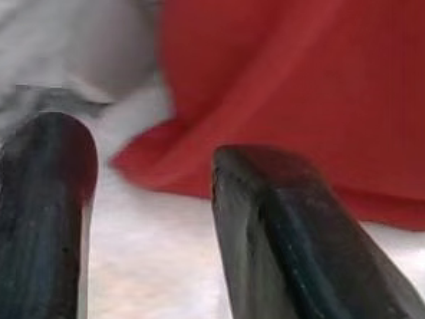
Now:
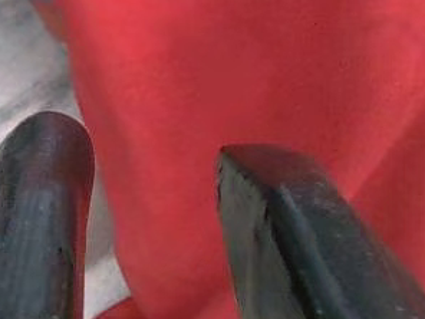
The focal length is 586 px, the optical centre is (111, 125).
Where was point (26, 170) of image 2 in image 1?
on the gripper
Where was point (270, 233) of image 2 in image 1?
on the gripper
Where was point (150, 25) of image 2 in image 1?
out of view
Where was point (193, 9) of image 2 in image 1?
out of view
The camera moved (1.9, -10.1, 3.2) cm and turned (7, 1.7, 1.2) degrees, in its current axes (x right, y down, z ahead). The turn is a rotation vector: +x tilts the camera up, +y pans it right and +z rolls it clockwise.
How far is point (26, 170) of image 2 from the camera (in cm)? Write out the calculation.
In image 1: it moves with the camera, so can't triangulate
Depth by eye ~ 8.2 cm
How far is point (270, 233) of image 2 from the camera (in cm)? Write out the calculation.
In image 1: it moves with the camera, so can't triangulate
Depth by eye ~ 7.0 cm
